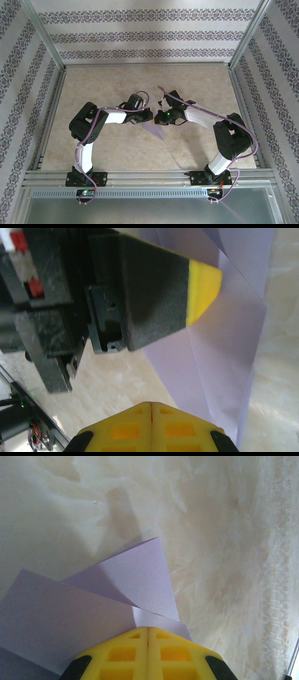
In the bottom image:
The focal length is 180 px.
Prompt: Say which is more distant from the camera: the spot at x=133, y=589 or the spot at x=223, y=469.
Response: the spot at x=223, y=469

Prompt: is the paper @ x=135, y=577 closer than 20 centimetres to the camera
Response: yes

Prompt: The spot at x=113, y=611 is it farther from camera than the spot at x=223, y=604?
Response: no

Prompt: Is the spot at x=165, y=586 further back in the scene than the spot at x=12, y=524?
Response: yes

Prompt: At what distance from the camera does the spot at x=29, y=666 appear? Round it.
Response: 6 centimetres

